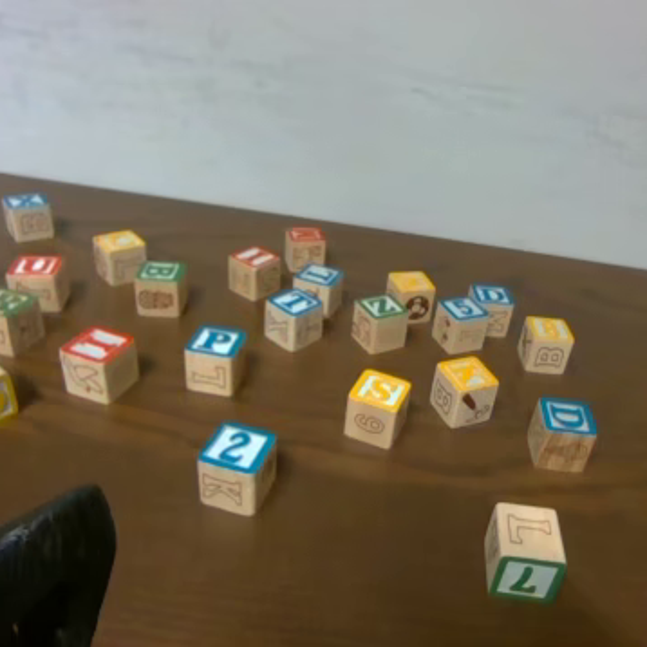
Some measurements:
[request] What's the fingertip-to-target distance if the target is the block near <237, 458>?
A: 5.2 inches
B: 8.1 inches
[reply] B: 8.1 inches
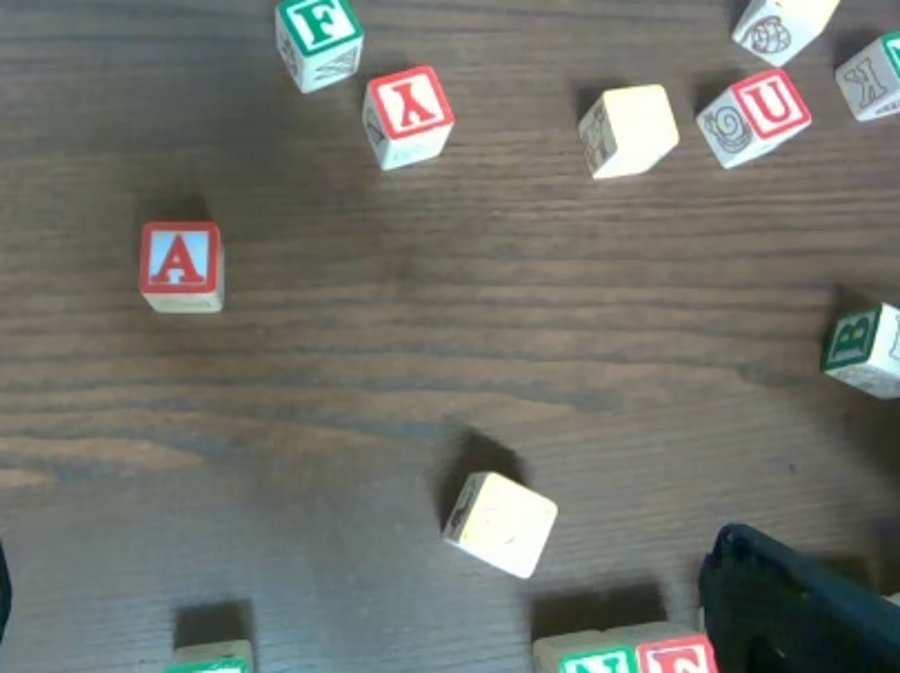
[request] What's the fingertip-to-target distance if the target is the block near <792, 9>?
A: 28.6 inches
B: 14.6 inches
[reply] B: 14.6 inches
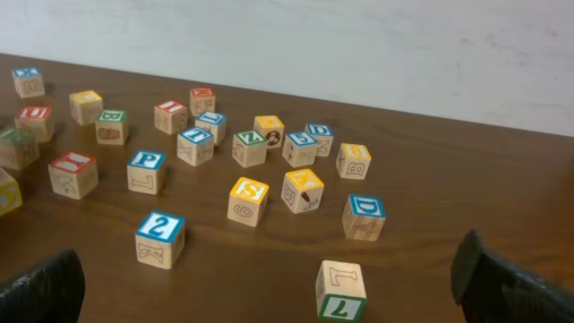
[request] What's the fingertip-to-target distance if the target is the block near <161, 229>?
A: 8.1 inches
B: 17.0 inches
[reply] A: 8.1 inches
